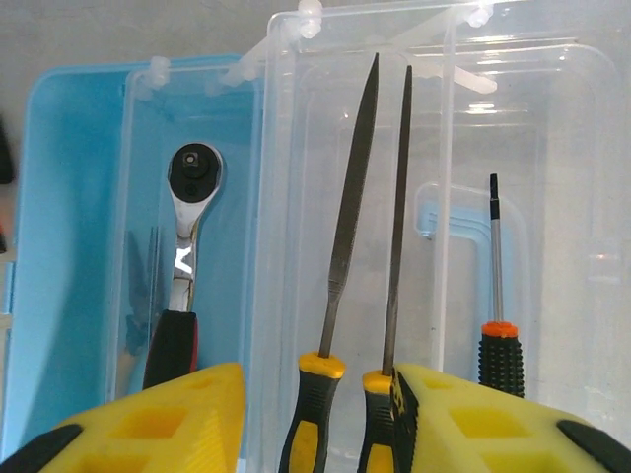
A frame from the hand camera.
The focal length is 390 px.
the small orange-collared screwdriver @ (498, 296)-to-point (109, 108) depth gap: 40 mm
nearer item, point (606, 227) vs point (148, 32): Point (606, 227)
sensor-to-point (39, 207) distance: 239 mm
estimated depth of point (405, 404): 80 mm
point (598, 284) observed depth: 222 mm
